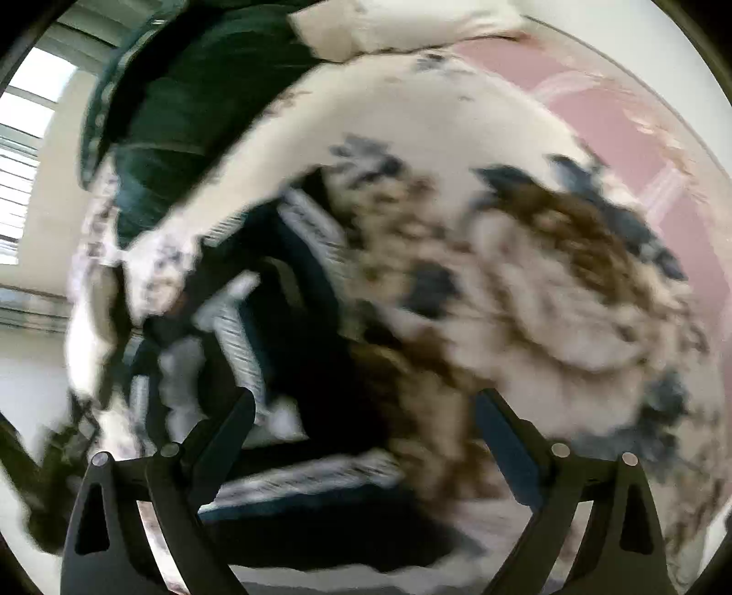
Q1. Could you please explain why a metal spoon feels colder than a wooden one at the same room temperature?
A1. Metal conducts heat away from your hand faster than wood does.

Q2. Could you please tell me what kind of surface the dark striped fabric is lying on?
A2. A bed with a floral cover

Q3. Camera distance of the bedspread at x=549, y=298?
A3. Estimated at 18.0 cm.

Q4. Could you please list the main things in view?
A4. Floral bedspread, crumpled dark striped fabric, dark green fabric item, window, gripper fingers

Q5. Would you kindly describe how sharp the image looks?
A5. The image looks soft and somewhat blurry, with little fine detail.

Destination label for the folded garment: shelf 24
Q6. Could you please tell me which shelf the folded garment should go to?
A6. Shelf 24

Q7. Depth to pixel x=448, y=476, please.
A7. Close to 18.0 cm.

